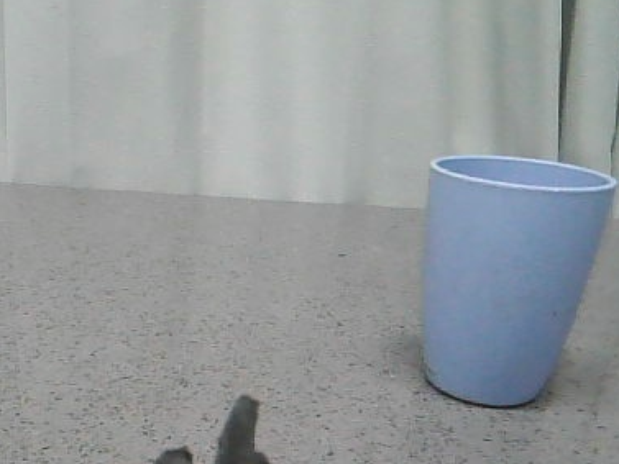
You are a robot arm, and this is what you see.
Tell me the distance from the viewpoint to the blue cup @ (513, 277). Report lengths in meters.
0.340 meters

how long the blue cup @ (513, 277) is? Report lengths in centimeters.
12.2 centimeters

